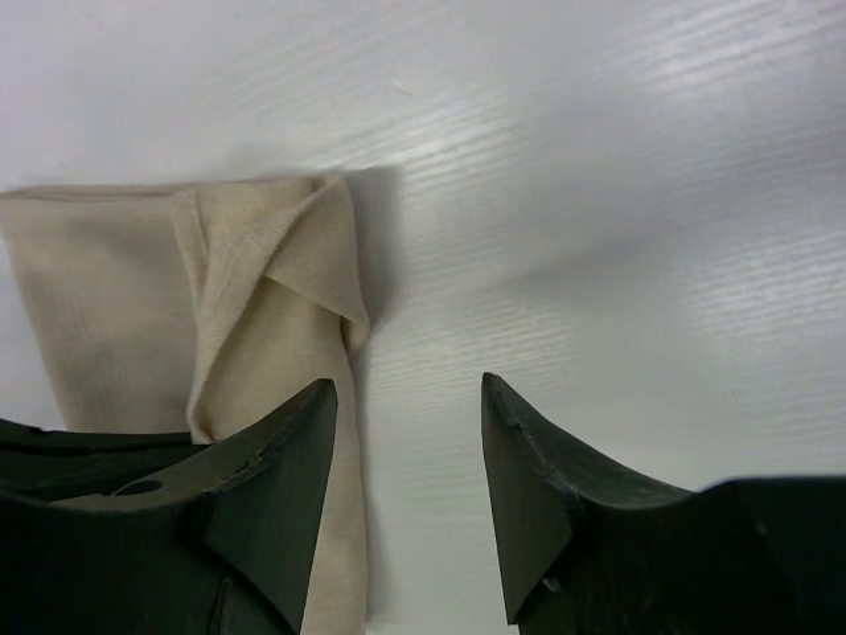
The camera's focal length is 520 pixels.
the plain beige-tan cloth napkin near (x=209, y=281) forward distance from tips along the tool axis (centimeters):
6.2
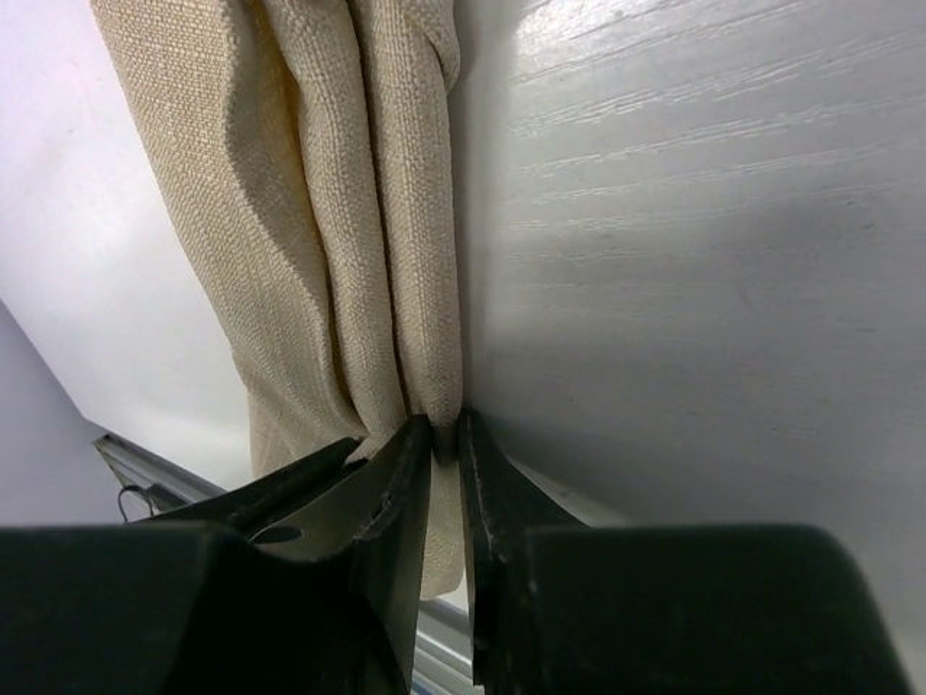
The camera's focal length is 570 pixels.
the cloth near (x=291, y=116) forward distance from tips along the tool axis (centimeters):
3.4
